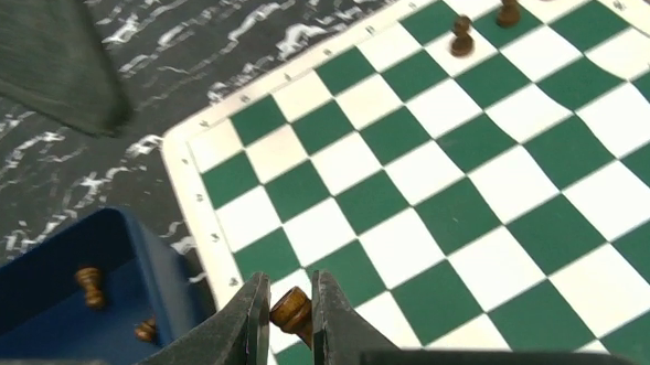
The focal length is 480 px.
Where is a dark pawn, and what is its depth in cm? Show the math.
Pixel: (461, 44)
Endpoints: (461, 15), (461, 56)
Size in the image = 56 - 15 = 41 px
Actual size ≈ 2.7 cm
Distance from the camera = focal length × actual size / size in the image = 480 × 2.7 / 41 = 31.6 cm
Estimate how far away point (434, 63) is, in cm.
33.3
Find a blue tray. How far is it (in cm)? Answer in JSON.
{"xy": [20, 318], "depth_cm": 32.1}
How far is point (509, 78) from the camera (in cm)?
31.0
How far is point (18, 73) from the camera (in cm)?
11.5
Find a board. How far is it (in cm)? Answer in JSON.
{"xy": [526, 188], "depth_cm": 27.2}
